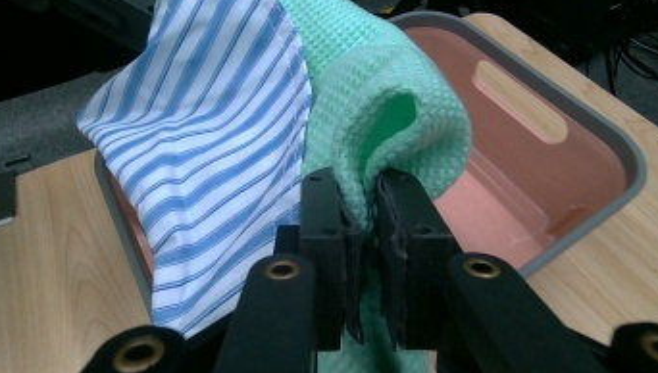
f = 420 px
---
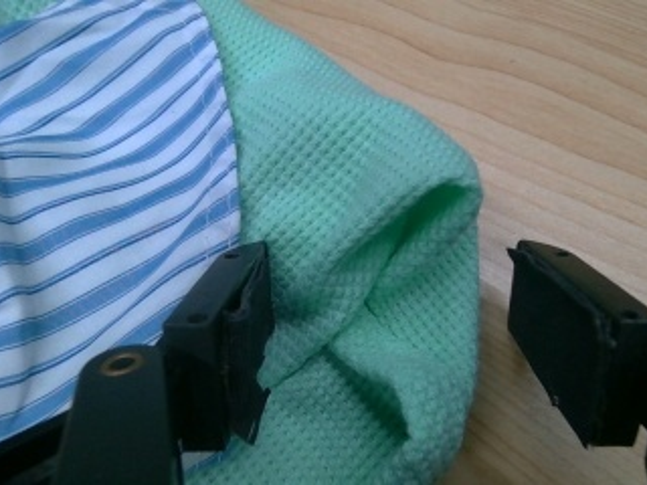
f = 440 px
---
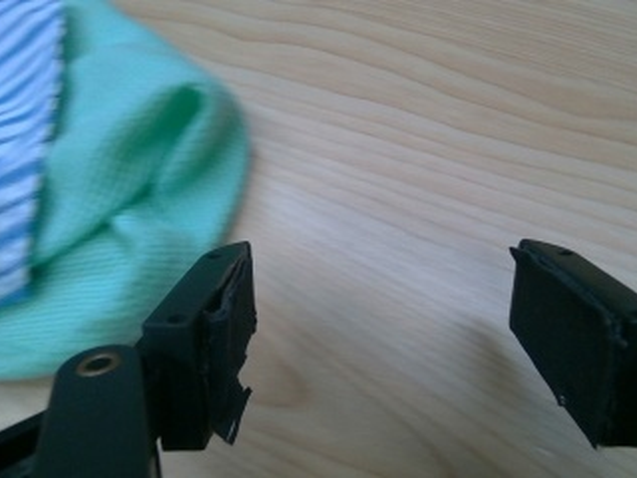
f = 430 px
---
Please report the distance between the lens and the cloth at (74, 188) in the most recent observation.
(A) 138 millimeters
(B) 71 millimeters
(A)
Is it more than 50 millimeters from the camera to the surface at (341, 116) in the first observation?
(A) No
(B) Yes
(B)
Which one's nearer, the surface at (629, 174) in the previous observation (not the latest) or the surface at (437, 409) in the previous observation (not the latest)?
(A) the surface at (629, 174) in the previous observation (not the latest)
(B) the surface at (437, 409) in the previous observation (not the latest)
(B)
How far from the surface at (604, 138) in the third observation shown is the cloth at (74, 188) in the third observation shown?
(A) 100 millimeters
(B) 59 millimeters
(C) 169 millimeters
(C)
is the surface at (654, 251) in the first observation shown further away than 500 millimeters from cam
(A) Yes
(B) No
(B)
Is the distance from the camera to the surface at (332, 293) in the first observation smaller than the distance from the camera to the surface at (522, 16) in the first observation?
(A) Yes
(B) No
(A)
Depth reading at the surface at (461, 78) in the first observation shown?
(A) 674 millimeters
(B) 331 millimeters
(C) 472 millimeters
(B)
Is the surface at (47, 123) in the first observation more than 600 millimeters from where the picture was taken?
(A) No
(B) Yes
(B)
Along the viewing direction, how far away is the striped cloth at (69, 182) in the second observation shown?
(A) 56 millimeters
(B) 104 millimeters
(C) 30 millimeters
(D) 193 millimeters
(B)
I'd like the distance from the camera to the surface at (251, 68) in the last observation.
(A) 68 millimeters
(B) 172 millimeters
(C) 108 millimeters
(B)
